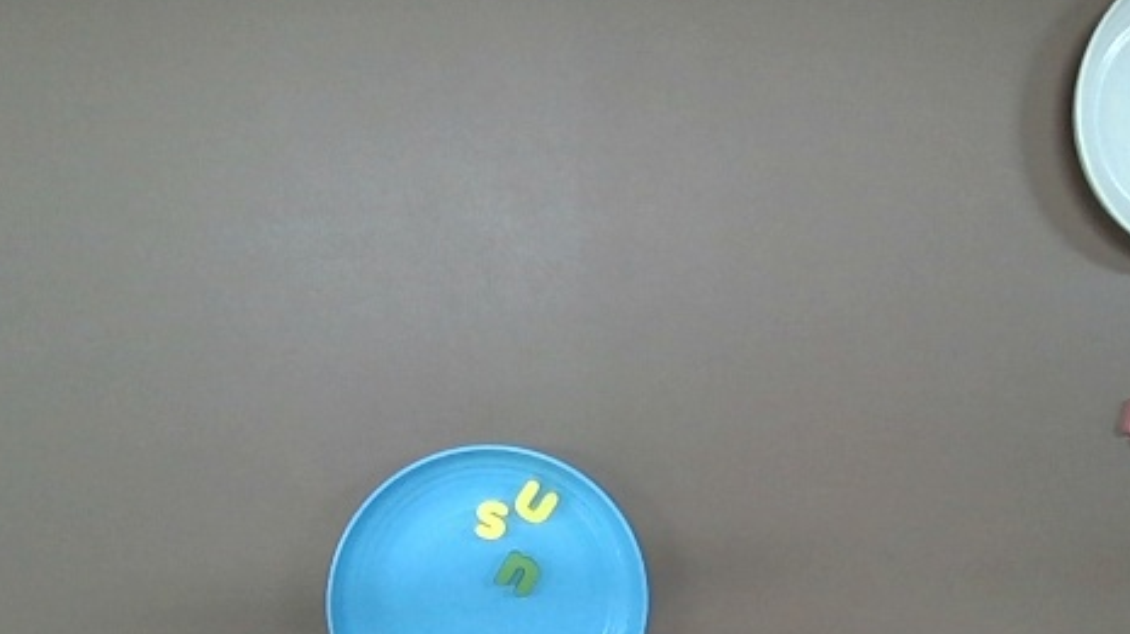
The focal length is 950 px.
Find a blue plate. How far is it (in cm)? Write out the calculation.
Pixel: (489, 598)
Edges: (329, 601), (647, 601)
Size in pixels = 647 - 329 = 318 px
Real size ~ 19.7 cm
Depth = focal length * real size / size in pixels = 950 * 19.7 / 318 = 58.9 cm
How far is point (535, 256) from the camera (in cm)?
59.0
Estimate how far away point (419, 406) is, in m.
0.592
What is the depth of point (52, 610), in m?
0.584
